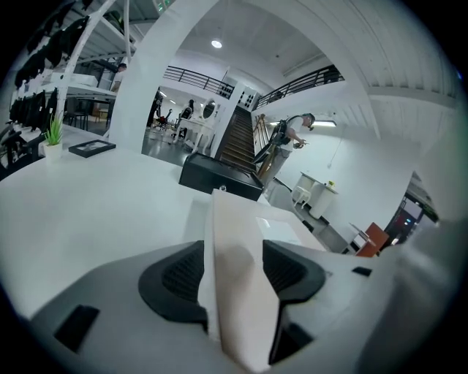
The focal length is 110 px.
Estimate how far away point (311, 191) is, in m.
2.698
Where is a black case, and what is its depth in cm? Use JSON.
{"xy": [203, 173], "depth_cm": 29.5}
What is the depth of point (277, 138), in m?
1.533
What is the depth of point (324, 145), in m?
2.648
